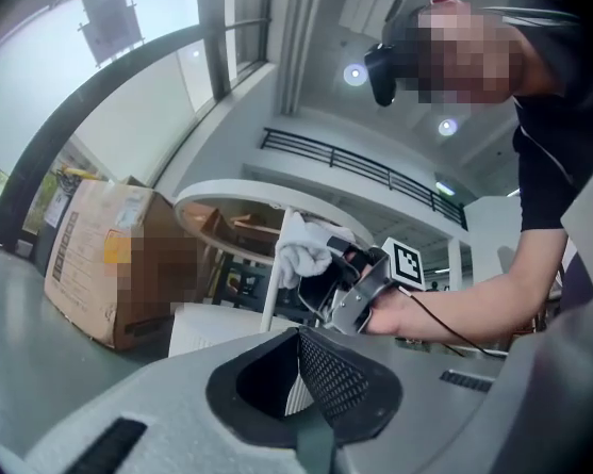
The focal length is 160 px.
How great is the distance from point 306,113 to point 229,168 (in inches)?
125.21

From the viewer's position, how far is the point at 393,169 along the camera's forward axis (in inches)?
148.51

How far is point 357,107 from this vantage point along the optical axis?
13.099 feet

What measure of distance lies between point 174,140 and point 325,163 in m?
2.92

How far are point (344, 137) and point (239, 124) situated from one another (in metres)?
2.90

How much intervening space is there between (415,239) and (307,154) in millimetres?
3935

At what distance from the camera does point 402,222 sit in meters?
3.65

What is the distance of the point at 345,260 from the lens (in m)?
0.21

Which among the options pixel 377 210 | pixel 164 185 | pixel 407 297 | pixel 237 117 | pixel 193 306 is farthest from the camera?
pixel 377 210

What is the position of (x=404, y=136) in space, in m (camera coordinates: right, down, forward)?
(3.288, -3.110, 4.021)

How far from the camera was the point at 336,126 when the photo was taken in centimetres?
398.4

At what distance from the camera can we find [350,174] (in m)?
3.47

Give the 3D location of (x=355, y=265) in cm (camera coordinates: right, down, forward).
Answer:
(7.8, 3.8, 20.5)

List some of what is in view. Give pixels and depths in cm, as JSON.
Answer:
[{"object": "cloth", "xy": [305, 250], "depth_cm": 22.9}, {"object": "leg", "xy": [272, 289], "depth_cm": 20.0}]

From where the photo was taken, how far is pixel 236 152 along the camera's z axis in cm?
244.3

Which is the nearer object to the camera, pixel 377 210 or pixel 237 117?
pixel 237 117

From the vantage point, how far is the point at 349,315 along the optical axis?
189 millimetres

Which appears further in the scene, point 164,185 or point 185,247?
point 164,185
